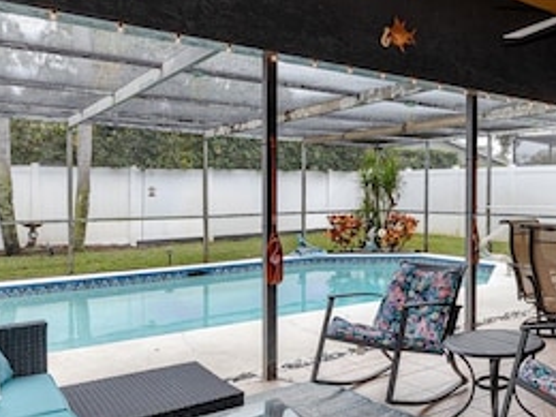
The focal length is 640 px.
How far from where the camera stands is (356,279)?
10502 millimetres

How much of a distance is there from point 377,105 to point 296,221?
547 centimetres

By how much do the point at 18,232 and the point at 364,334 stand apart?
351 inches

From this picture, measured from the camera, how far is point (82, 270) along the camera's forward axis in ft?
36.7

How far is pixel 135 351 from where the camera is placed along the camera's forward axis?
5410 mm

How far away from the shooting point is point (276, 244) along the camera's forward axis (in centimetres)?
464

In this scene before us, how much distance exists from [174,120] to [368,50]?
18.6 ft

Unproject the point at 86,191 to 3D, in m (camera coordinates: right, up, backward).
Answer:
(-3.11, 0.22, -11.97)

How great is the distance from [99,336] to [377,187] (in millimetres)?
6026

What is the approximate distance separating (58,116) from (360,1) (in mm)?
6179

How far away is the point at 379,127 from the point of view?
1024 centimetres

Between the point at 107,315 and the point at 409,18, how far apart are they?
500 cm

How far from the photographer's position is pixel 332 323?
14.1ft

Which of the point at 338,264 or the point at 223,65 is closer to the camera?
the point at 223,65

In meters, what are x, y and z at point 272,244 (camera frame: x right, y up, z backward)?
(-0.01, -0.27, -4.61)

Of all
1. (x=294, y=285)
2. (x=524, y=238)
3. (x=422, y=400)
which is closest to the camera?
(x=422, y=400)

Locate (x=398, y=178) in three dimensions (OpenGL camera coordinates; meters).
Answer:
(2.36, 0.57, -12.22)

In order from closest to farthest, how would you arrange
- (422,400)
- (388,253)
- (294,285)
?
(422,400) → (294,285) → (388,253)

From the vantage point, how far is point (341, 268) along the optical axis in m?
11.4

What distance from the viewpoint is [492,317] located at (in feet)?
20.8

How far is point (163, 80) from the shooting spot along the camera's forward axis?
6419 mm

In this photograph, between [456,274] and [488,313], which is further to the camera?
[488,313]

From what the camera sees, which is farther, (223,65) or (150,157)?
(150,157)
